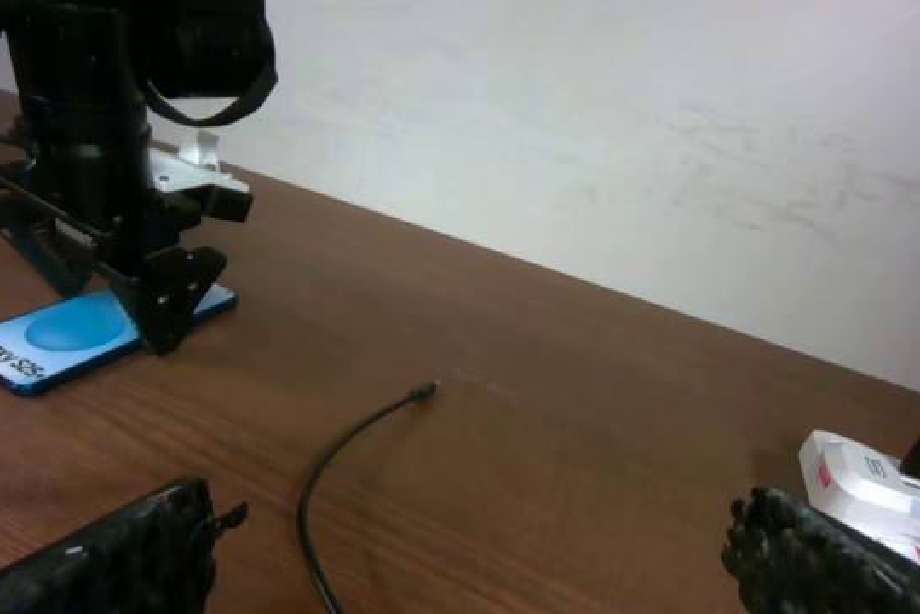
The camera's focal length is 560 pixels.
[INFO] finger-to-phone at (34, 350) gap: 0.371 m.
